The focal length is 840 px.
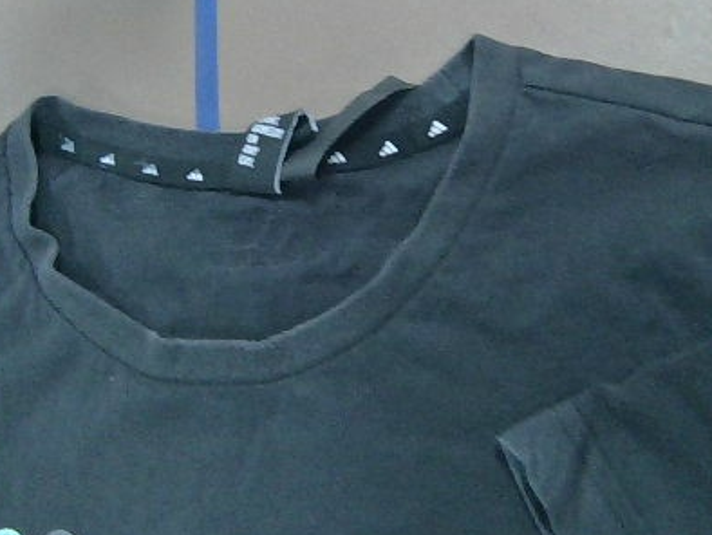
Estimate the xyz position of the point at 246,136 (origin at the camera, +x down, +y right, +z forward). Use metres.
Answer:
(-0.050, -0.041, 0.314)

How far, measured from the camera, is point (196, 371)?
0.30 m

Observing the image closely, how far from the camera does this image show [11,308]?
0.33 metres

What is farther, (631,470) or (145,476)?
(145,476)

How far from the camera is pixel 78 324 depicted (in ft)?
1.05

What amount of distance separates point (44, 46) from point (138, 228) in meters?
0.10

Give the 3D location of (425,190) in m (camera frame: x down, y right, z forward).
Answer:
(-0.028, 0.025, 0.299)

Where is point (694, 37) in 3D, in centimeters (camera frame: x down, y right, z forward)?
(-8.0, 11.7, 29.0)

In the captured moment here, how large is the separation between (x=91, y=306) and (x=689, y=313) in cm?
21.2

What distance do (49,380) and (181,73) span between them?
13.4 centimetres

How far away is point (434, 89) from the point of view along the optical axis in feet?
1.00

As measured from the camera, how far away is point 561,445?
26.4 cm

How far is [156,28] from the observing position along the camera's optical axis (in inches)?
13.69

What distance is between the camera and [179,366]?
30.4 centimetres

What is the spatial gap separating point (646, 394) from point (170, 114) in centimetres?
20.8

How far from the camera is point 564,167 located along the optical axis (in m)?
0.29

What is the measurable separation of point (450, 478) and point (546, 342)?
54 mm

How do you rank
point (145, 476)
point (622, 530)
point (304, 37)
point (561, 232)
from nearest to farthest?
point (622, 530)
point (561, 232)
point (145, 476)
point (304, 37)

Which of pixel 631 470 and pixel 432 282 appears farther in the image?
pixel 432 282

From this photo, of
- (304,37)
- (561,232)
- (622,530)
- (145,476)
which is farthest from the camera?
(304,37)

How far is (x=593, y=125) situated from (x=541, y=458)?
112 mm

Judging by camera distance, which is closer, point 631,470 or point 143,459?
point 631,470

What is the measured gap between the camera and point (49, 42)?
36.1 cm
